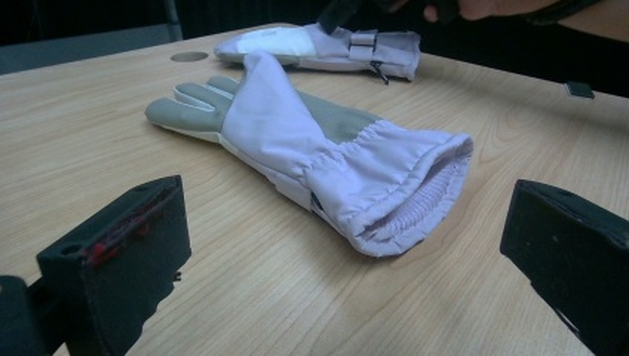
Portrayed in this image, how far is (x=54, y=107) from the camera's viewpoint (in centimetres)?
30.1

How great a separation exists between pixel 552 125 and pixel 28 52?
1601mm

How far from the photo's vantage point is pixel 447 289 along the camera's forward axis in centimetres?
15.0

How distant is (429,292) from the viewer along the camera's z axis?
0.148 m

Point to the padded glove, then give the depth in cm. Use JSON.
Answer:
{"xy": [319, 156], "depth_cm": 17.9}

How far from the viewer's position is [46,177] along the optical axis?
214mm

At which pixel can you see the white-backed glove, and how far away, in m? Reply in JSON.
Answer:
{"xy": [319, 45], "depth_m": 0.368}

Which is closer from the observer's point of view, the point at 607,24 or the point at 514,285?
the point at 514,285

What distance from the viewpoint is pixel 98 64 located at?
1.335ft

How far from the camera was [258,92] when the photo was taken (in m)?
0.221

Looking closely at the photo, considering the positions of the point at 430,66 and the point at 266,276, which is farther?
the point at 430,66

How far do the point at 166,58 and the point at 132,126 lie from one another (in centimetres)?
20.2

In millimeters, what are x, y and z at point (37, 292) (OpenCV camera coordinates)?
(-48, 20, 55)

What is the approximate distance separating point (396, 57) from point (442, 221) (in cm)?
23.6

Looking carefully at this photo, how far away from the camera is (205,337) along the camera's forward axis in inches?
5.09

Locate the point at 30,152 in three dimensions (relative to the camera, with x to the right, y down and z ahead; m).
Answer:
(-0.211, -0.020, 0.238)

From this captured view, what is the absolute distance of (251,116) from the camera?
211 millimetres

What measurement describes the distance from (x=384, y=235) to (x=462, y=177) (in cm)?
7.0

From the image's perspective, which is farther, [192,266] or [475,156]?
[475,156]
